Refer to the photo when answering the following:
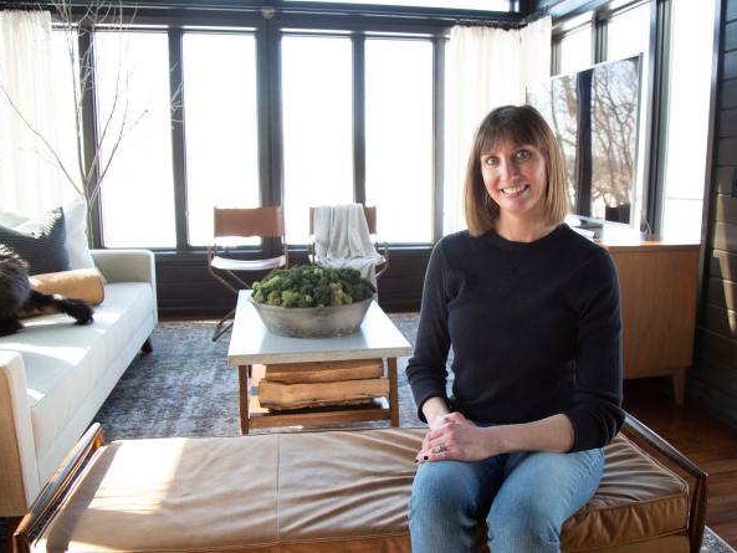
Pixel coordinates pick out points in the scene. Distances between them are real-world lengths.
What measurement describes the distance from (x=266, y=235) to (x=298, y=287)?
242cm

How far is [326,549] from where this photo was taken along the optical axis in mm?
1318

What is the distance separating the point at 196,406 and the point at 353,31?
3.20 meters

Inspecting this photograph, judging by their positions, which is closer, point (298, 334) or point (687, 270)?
point (298, 334)

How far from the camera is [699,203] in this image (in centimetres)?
329

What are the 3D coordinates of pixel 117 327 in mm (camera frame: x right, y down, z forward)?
(-1125, 229, 3125)

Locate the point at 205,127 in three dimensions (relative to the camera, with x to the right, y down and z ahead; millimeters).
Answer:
(-1227, -1130, 5214)

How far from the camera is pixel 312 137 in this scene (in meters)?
5.29

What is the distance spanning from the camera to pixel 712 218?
2887 millimetres

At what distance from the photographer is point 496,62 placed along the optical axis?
16.6ft

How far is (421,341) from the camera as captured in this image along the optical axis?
161 cm

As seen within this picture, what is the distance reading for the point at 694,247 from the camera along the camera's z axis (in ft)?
9.86

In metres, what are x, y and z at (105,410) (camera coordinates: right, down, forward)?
(-1.20, 0.61, 3.17)

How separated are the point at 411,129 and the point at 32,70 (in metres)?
2.72

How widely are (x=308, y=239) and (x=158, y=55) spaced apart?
1739 millimetres

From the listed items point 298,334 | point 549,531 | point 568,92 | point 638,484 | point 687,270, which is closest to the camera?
point 549,531

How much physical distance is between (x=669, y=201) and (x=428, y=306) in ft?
8.28

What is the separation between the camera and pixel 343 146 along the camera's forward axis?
5.36 m

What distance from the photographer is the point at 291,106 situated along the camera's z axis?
523cm

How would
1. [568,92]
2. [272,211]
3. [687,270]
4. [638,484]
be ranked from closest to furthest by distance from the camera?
1. [638,484]
2. [687,270]
3. [568,92]
4. [272,211]

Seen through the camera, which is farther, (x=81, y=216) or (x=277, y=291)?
(x=81, y=216)

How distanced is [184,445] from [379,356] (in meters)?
0.84

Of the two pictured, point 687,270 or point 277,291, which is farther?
point 687,270
